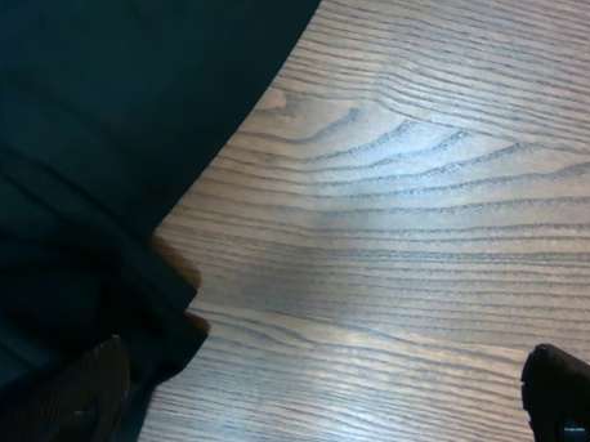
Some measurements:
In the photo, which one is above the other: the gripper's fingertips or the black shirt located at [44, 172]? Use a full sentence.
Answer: The black shirt located at [44, 172] appears above the gripper's fingertips in the photo.
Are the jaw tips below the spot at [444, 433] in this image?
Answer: No.
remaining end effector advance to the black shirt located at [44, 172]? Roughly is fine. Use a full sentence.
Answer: To be level with the black shirt located at [44, 172], the gripper must still advance 0.12 meters.
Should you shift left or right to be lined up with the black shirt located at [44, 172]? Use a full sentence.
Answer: Measured against the claw, the black shirt located at [44, 172] lies left.
